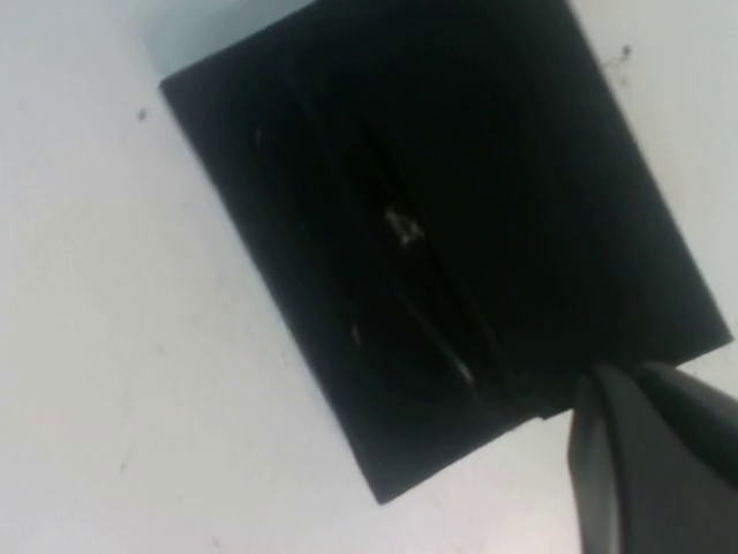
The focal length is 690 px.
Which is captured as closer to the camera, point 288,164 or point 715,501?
point 715,501

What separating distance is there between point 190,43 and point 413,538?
0.213m

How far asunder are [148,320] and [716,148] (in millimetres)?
237

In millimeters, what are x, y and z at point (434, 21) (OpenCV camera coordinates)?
(26, -93, 246)

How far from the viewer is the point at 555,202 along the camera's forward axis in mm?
248

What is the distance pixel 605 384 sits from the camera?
106 millimetres

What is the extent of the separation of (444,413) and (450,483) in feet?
0.138

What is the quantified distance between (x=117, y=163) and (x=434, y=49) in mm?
128

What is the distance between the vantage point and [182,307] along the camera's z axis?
27.1cm

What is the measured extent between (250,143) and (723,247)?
193 mm

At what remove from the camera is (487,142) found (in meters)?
0.247

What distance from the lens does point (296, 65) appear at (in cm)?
24.5

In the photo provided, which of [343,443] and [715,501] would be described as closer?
[715,501]

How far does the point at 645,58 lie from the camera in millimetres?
282

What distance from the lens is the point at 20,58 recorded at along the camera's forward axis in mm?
269

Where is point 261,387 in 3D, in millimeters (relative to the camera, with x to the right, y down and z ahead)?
(-38, 40, 272)

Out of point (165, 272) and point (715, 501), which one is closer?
point (715, 501)

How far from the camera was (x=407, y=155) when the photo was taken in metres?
0.247

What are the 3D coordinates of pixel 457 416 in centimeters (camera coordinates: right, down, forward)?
(3.5, 4.7, 25.0)

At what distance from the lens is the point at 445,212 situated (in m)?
0.247

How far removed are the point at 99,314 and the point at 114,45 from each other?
10.4cm
